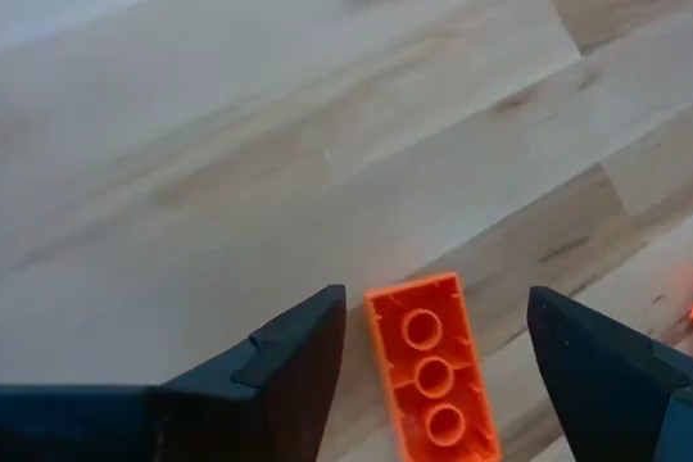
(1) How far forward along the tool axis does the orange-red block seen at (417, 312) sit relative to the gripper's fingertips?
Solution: 22 mm.
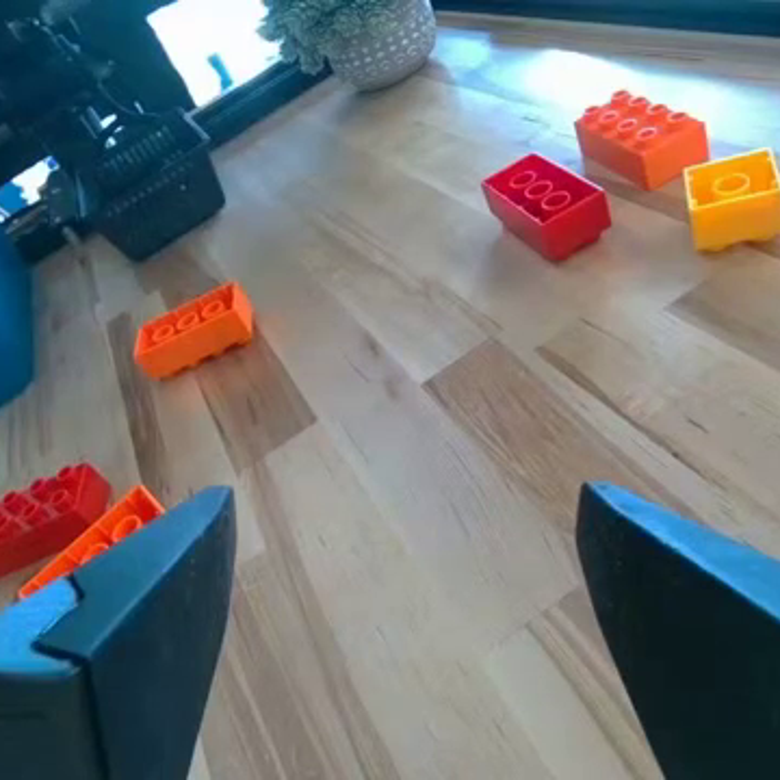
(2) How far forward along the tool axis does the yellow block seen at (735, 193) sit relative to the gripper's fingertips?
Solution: 183 mm.
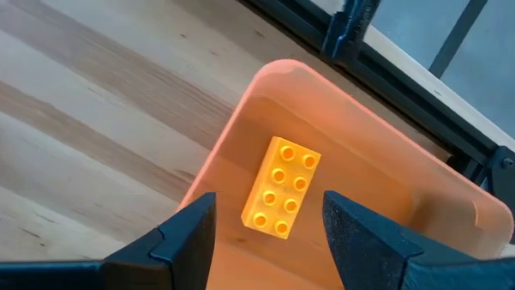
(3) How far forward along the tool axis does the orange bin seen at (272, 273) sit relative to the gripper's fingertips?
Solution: 76 mm.
